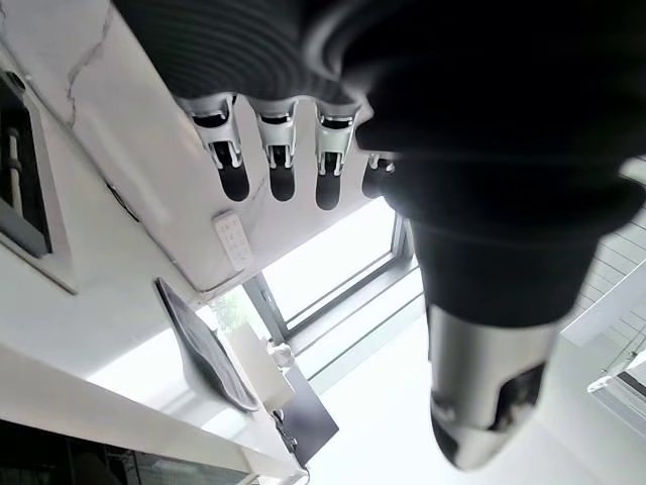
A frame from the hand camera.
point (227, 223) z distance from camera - 0.846 m
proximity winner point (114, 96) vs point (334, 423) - point (114, 96)
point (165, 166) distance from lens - 0.683 m
